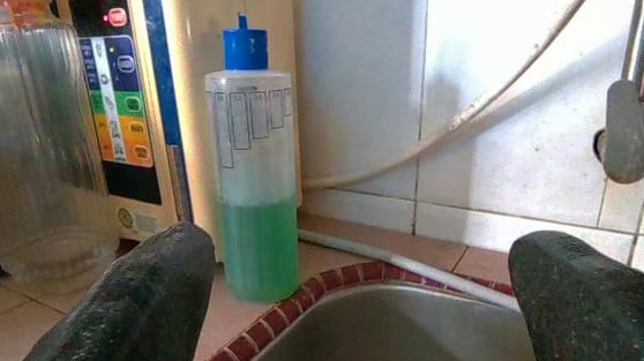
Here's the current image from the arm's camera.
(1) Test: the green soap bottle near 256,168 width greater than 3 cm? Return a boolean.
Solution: true
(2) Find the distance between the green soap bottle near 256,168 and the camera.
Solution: about 32.3 cm
